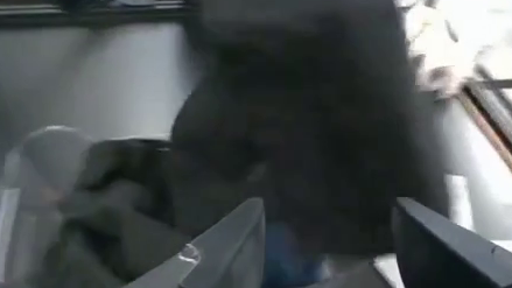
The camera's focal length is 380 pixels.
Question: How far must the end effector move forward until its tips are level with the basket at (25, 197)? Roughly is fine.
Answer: 154 millimeters.

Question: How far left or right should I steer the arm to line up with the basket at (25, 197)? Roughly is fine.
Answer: 217 millimeters to the left.

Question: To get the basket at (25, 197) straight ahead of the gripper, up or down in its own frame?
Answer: Down.

